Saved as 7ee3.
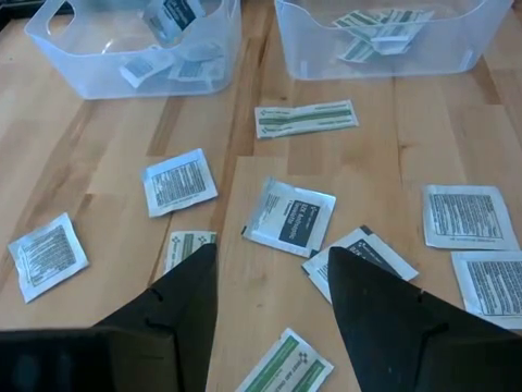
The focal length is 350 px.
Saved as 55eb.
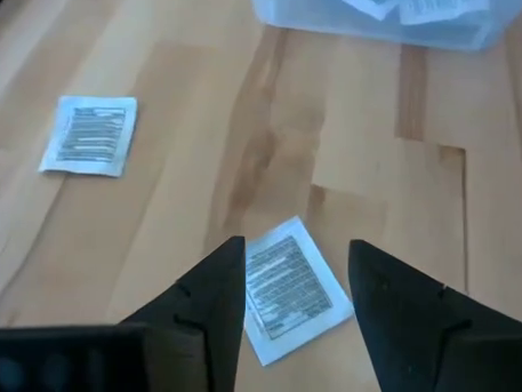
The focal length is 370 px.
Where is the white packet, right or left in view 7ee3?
Left
